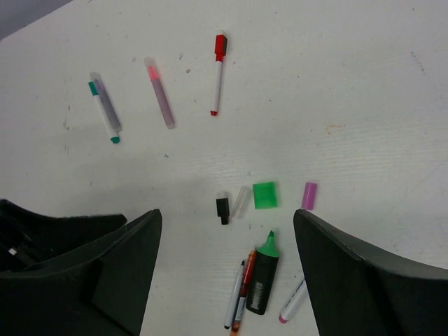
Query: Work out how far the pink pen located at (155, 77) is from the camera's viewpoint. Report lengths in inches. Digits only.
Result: 16.0
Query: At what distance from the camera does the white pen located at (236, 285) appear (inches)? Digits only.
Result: 13.5
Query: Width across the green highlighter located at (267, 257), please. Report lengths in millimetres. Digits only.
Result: 24
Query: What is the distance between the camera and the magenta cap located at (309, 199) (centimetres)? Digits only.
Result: 30.6
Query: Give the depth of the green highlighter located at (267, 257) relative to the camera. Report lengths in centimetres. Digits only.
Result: 31.4
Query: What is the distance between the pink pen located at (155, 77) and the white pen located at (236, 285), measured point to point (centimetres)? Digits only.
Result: 31.3
